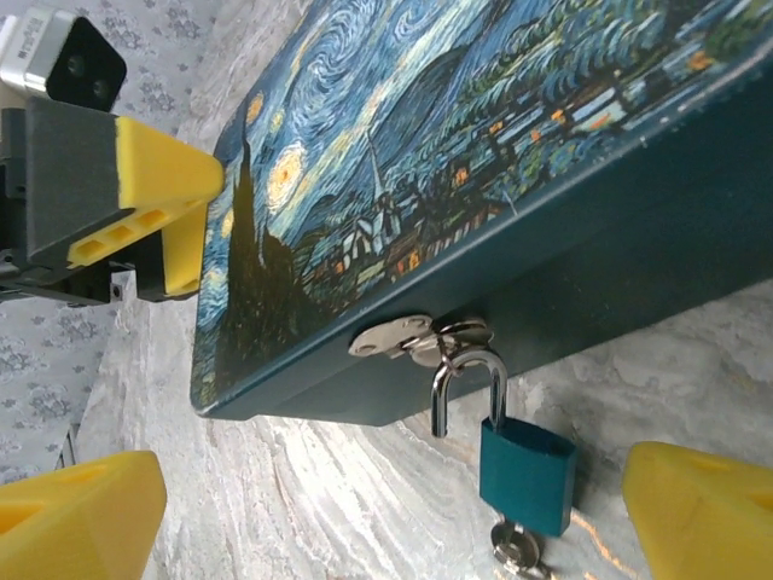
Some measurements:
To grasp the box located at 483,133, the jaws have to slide right.
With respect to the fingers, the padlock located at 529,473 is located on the right.
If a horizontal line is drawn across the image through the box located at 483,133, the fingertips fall below it.
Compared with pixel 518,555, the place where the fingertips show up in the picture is higher.
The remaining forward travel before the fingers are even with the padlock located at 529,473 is 0.017 m.
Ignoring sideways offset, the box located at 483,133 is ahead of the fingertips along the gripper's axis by 0.019 m.
